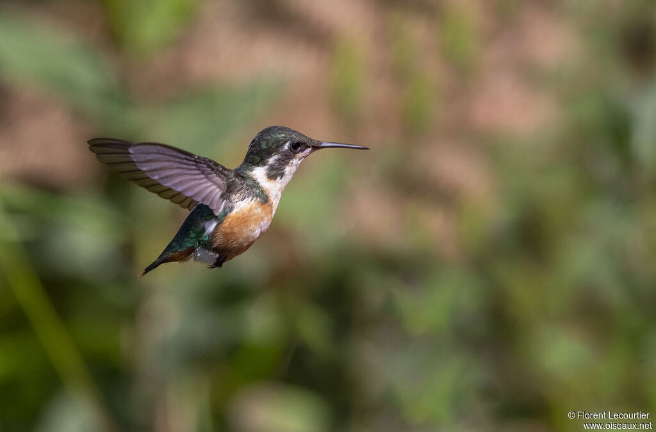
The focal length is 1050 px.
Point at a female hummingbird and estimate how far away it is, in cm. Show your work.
Pixel: (214, 189)
Opposite edges: (98, 159), (366, 147)
Apparent size = sqrt((366 - 98)^2 + (159 - 147)^2) = 268 px
Actual size: about 7.0 cm
Distance from the camera = focal length * actual size / apparent size = 1050 * 7.0 / 268 = 27.4 cm
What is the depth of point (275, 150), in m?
0.28
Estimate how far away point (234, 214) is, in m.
0.28
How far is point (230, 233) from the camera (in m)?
0.27
